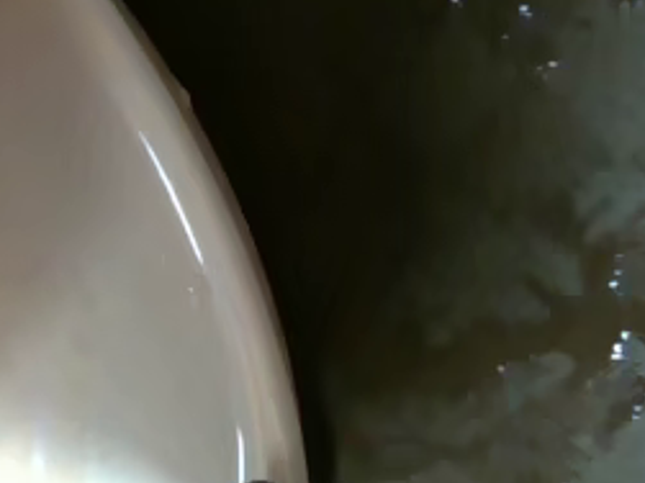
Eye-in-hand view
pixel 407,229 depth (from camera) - 9 cm.
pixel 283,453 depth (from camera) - 10 cm.
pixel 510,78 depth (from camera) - 8 cm.
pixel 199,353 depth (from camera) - 10 cm.
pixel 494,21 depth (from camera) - 8 cm.
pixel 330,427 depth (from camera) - 10 cm.
